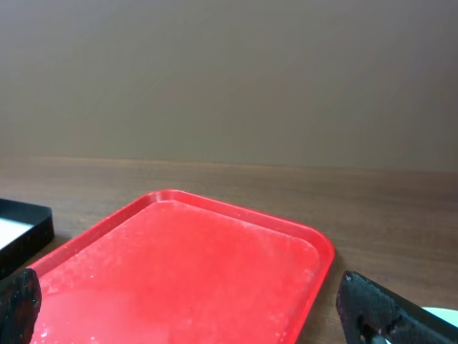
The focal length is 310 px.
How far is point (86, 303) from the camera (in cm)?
33.2
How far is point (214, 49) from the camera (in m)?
0.564
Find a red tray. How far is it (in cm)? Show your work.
Location: (195, 270)
Edge pixels: (31, 267), (328, 267)
Apparent size = 328 - 31 = 297 px
Real size ≈ 34.9 cm
Depth = focal length * real size / apparent size = 310 * 34.9 / 297 = 36.4 cm
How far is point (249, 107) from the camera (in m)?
0.588
